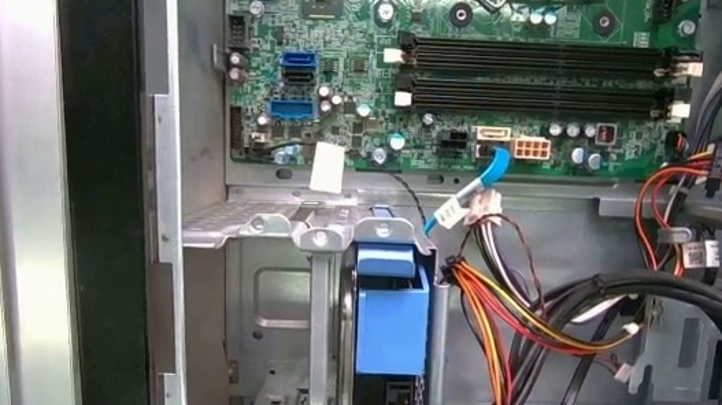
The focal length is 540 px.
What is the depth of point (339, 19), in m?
0.284
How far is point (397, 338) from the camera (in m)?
0.166
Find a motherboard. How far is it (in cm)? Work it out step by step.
Location: (419, 44)
Opposite edges: (226, 48), (693, 48)
Size in pixels = 693 - 226 = 467 px
Actual size: about 24.8 cm
Distance from the camera = focal length * actual size / size in pixels = 540 * 24.8 / 467 = 28.7 cm
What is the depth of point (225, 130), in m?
0.297
